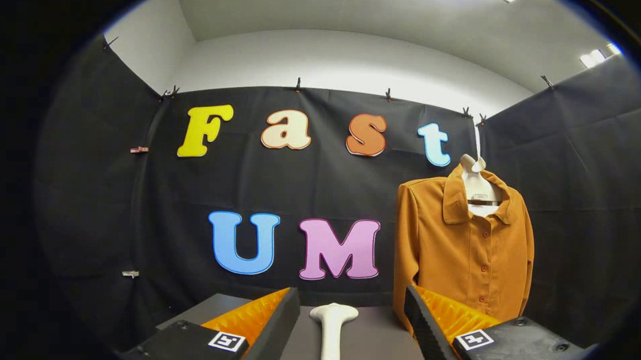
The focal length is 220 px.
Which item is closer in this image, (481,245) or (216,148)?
(481,245)

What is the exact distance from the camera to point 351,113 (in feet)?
3.512

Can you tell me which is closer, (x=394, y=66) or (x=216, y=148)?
(x=216, y=148)

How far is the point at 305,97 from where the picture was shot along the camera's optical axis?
107.5cm

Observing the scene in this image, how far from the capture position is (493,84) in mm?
1346

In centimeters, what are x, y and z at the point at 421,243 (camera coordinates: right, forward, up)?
(20.5, 39.7, -14.8)

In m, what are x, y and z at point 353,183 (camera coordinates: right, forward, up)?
(0.146, 0.974, -0.018)

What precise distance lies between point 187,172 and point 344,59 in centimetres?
119.8

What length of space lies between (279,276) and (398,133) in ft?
3.210

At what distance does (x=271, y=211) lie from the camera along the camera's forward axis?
908 millimetres

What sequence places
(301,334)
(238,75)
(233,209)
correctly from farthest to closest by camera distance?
(238,75) → (233,209) → (301,334)

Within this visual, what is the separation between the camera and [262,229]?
88.3cm

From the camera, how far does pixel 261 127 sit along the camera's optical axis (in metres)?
1.003

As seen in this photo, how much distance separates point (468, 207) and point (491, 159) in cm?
101.2

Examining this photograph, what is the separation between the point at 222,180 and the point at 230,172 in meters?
0.055

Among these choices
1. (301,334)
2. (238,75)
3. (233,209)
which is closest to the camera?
(301,334)

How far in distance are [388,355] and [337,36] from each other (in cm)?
193.3

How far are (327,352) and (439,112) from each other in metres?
1.424

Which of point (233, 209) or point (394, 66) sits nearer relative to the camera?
point (233, 209)

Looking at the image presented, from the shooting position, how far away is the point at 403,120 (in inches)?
43.27

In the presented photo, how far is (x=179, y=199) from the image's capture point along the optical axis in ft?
2.877

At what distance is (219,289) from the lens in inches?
31.04

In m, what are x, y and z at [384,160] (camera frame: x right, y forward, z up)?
(0.303, 1.022, 0.113)
